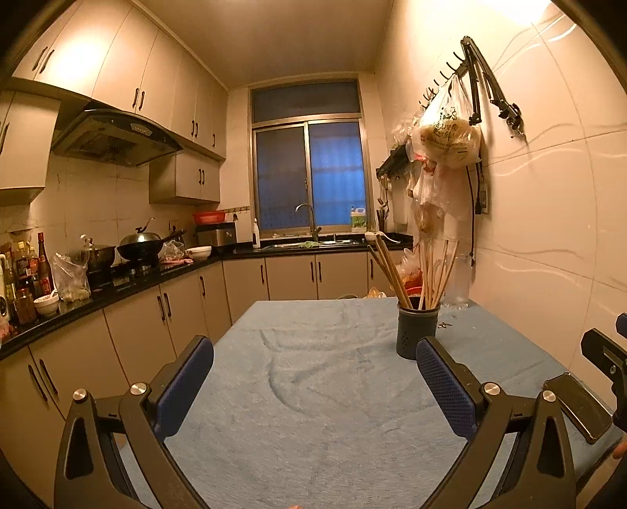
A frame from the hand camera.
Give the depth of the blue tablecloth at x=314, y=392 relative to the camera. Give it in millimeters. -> 327 mm
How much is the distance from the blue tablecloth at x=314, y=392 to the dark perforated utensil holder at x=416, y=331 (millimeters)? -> 199 mm
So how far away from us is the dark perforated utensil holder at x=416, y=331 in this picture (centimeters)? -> 38 cm
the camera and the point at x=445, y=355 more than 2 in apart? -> yes
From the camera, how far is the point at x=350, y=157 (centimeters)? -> 216 cm
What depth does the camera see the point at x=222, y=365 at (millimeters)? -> 396 mm
